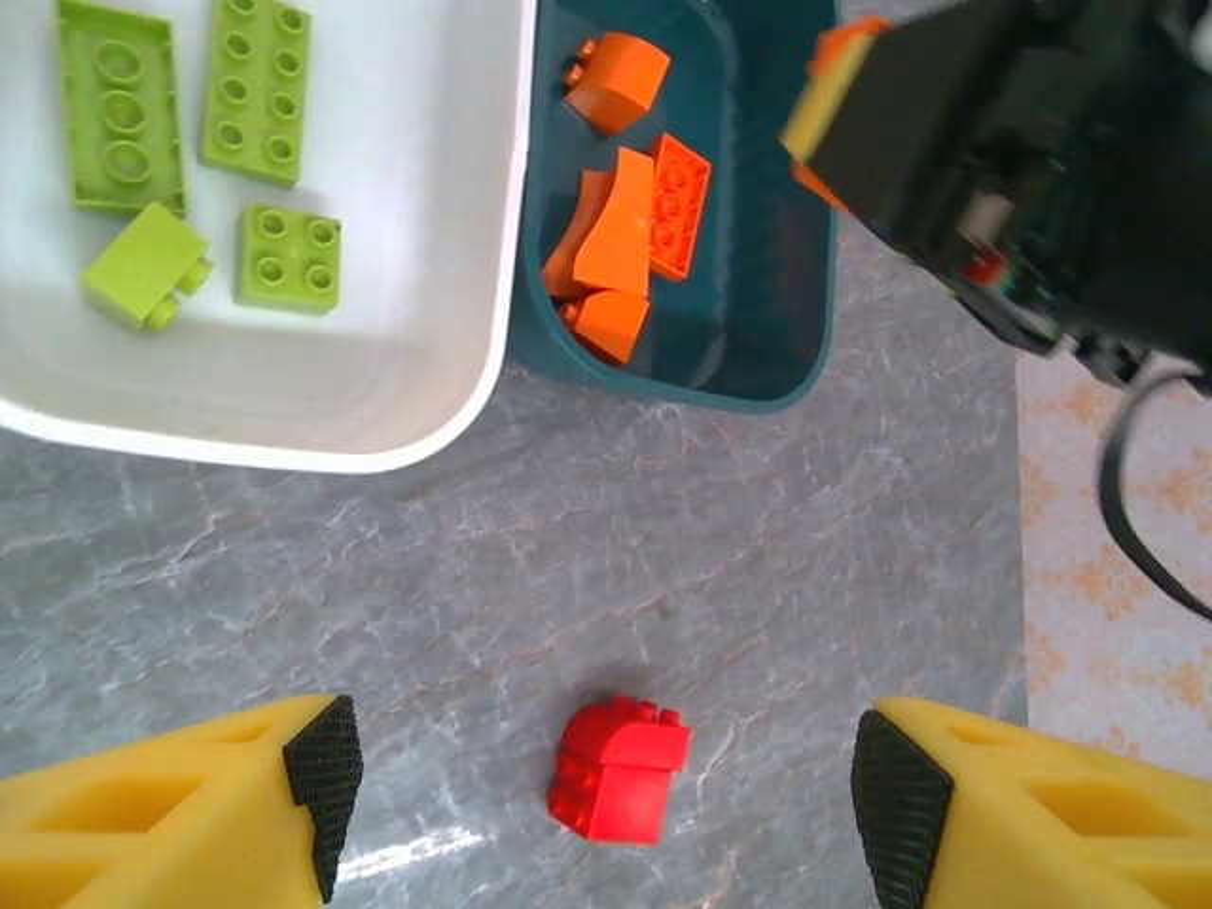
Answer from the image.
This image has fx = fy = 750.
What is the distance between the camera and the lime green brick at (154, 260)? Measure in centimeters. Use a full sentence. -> The estimated depth of the lime green brick at (154, 260) from the camera is 22.2 cm.
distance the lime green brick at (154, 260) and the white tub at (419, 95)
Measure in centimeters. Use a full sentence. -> The actual distance between the lime green brick at (154, 260) and the white tub at (419, 95) is close to 13.5 cm.
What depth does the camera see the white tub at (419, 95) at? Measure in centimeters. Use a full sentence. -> The distance between the lens and the white tub at (419, 95) is 30.3 cm.
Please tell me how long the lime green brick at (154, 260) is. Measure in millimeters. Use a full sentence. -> The longest measurement of the lime green brick at (154, 260) is around 35 mm.
